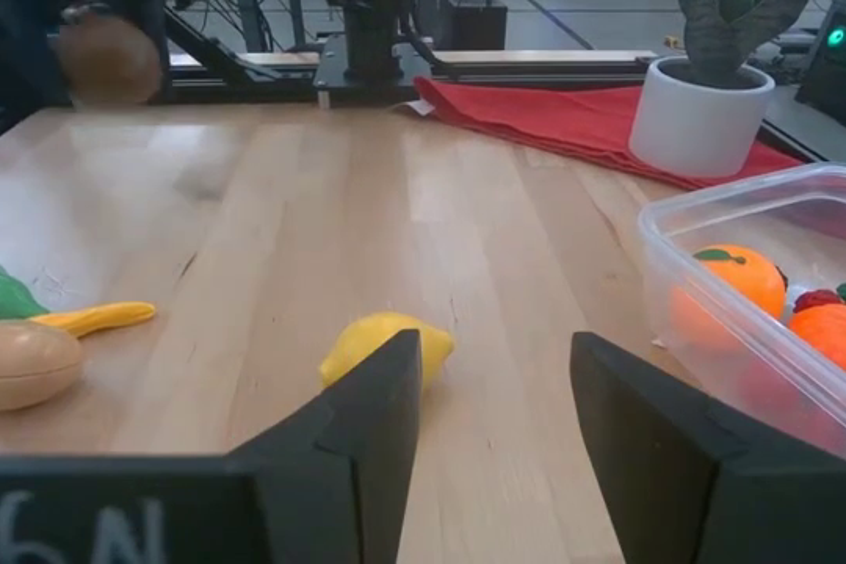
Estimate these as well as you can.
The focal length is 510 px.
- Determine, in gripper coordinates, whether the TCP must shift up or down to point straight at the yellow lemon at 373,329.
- Move the gripper down.
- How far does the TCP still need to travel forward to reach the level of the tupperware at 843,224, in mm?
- It's 209 mm.
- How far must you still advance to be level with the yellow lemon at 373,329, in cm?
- I'd say 11.2 cm.
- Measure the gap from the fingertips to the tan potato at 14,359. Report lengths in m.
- It's 0.228 m.
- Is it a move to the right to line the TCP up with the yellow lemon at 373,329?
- no
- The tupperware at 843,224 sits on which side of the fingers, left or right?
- Right, judging by the image.
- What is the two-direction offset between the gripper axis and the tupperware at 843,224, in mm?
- In the end effector's frame, pointing the fingers straight at the tupperware at 843,224 calls for a shift of 235 mm to the right and 23 mm down.
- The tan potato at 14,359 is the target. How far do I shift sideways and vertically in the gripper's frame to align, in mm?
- Go 199 mm to the left and 55 mm down.
